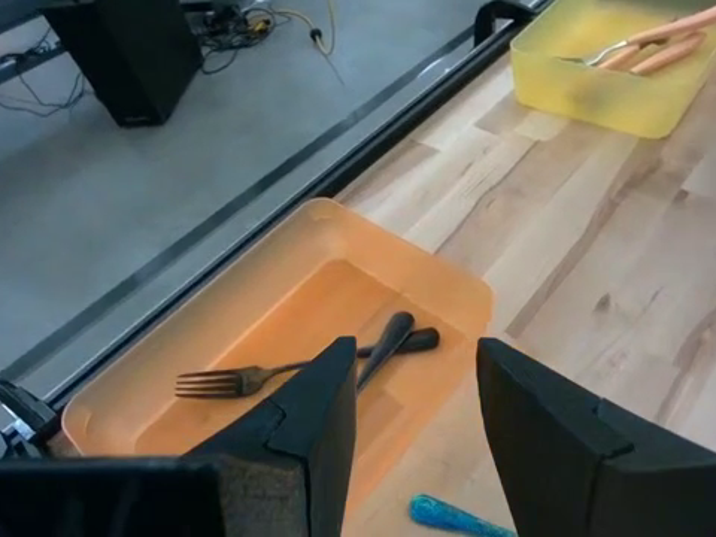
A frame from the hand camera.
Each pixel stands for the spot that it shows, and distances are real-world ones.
* **direct distance the point at x=297, y=105–the point at x=666, y=272:** 2.13 m.
* **nearest pick (the point at x=126, y=272, the point at x=666, y=272):** The point at x=666, y=272.
* **the point at x=487, y=134 z-depth:** 0.53 m.
